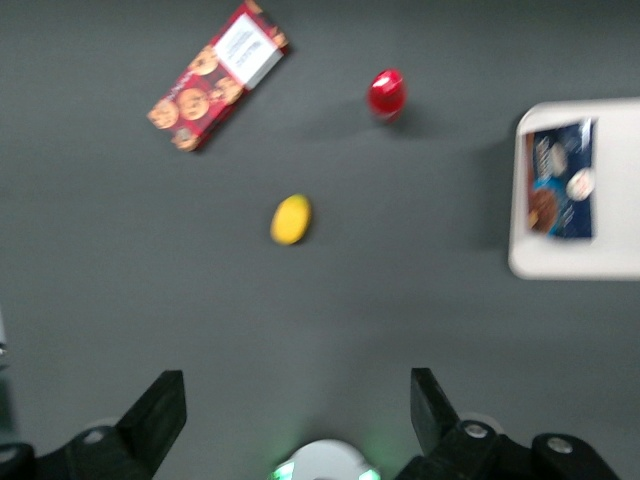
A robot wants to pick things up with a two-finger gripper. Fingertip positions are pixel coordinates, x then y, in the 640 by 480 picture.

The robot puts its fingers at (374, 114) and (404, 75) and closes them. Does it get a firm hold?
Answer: Yes

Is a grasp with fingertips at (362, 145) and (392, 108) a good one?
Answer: No

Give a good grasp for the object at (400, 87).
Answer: [[363, 84], [408, 105]]

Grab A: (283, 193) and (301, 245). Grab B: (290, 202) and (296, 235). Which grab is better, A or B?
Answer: A

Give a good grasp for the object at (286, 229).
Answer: [[273, 210], [313, 227]]

